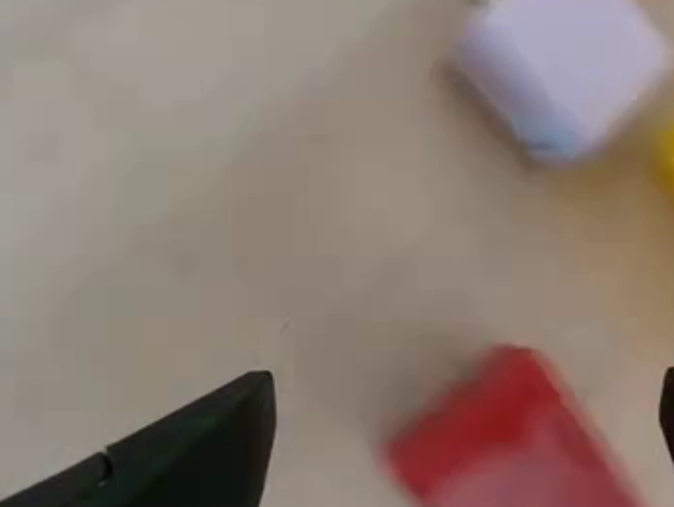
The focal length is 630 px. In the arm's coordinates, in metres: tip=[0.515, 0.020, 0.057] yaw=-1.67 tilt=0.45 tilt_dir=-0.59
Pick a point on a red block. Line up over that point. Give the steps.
Red block: at (517, 484)
Where the gripper would land: (403, 368)
Offset right in the picture ≈ 0.024 m
Offset up in the picture ≈ -0.027 m
Picture right, in the arm's axes = (cos(yaw), sin(yaw)) = (cos(-1.67), sin(-1.67)) = (-0.099, -0.995)
Picture up, in the arm's axes = (-sin(yaw), cos(yaw)) = (0.995, -0.099)
Move = offset right · picture right + offset up · picture up = 0.024 · (-0.099, -0.995) + (-0.027) · (0.995, -0.099) = (-0.029, -0.021) m
New position = tip + move = (0.515, 0.020) + (-0.029, -0.021) = (0.486, -0.001) m
Length of the move = √((-0.029)² + (-0.021)²) = 0.036 m
Already lined up (within 0.02 m)? 0.036 ≥ 0.02, so no
